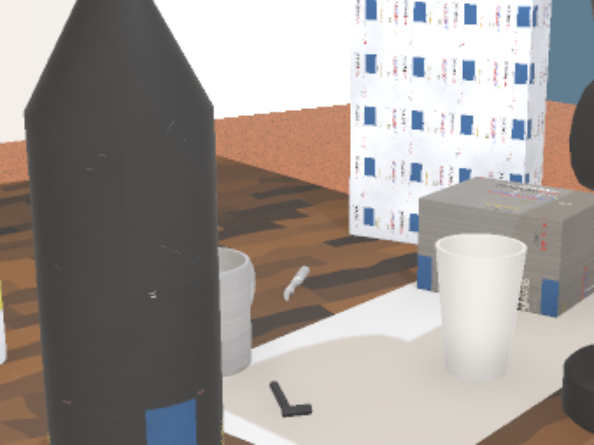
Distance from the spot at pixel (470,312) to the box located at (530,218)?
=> 17.2 cm
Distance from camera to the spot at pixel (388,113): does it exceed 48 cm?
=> yes
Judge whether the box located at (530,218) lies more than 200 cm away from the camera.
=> no
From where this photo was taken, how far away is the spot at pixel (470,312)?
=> 76.0 cm
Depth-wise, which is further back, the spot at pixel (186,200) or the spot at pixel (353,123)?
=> the spot at pixel (353,123)
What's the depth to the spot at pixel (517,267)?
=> 75.6 cm
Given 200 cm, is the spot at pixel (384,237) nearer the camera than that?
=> yes
